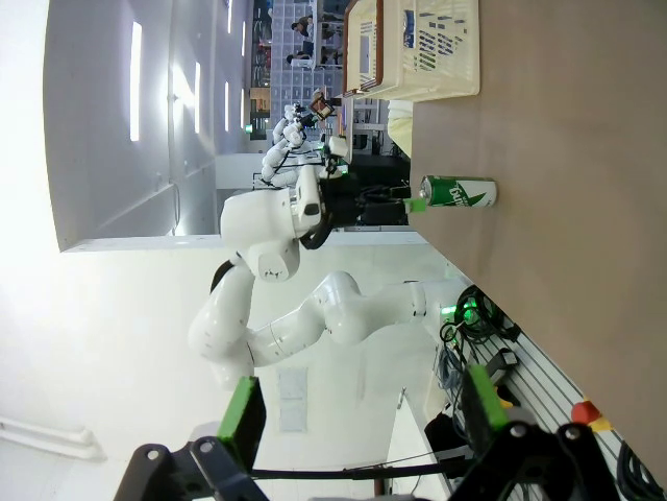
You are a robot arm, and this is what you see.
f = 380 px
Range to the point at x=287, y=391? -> roughly 2.14 m
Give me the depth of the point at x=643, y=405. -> roughly 0.28 m
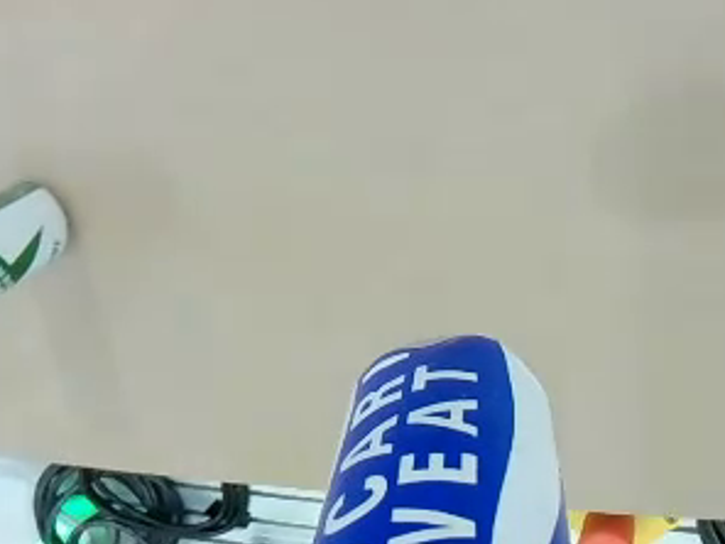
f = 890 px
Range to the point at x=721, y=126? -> roughly 0.36 m
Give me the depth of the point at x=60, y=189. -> roughly 0.49 m
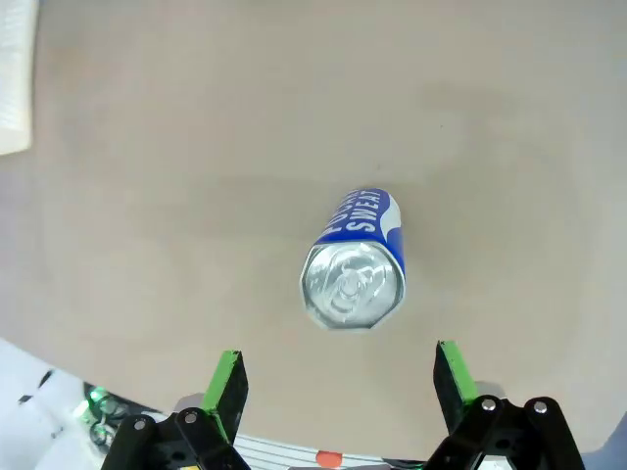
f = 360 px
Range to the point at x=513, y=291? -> roughly 0.27 m
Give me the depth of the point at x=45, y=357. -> roughly 0.44 m
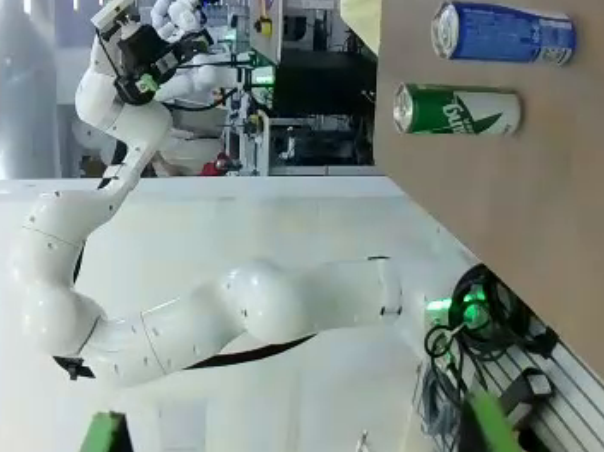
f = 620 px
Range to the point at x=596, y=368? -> roughly 0.49 m
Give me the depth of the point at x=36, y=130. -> roughly 4.46 m
